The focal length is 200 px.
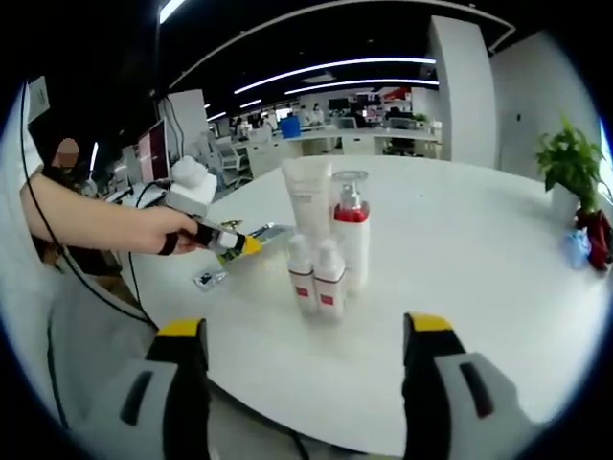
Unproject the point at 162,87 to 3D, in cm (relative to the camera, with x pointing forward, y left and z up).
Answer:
(260.9, 300.9, 298.3)

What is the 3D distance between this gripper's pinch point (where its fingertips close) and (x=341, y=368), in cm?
11.4

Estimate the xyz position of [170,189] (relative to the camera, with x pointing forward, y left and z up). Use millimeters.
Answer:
(223, 180, 53)

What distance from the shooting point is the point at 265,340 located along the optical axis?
0.733 feet

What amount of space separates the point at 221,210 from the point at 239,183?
312.0cm

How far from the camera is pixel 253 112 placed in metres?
4.899

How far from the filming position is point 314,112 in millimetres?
4854

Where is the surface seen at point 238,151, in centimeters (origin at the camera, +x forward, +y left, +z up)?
(327.3, 117.7, 137.7)

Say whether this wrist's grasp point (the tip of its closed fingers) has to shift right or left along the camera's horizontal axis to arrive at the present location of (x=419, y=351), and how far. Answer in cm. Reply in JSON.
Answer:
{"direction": "right", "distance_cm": 3.6}

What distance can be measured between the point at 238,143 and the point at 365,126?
2342 millimetres

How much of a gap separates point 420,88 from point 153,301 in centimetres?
613.4

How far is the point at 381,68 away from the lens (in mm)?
3730

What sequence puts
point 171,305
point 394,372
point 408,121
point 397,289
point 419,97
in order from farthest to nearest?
point 419,97 > point 408,121 > point 171,305 > point 397,289 > point 394,372

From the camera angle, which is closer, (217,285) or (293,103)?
(217,285)

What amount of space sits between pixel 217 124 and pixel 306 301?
622.3 centimetres

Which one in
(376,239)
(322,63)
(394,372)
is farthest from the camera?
(322,63)

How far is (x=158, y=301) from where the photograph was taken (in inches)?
11.60

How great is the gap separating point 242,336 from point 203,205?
185 mm

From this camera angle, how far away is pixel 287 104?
4915 millimetres

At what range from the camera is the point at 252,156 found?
294.3 cm

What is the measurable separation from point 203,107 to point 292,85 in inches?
100.50

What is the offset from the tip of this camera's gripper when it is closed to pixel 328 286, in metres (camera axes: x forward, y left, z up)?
(0.071, -0.012, -0.003)

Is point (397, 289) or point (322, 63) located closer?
point (397, 289)

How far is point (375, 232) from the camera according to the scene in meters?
0.395

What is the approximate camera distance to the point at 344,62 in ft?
10.749

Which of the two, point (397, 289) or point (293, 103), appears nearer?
point (397, 289)

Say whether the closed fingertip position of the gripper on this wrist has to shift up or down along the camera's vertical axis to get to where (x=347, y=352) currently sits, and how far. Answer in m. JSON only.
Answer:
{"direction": "down", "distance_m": 0.086}
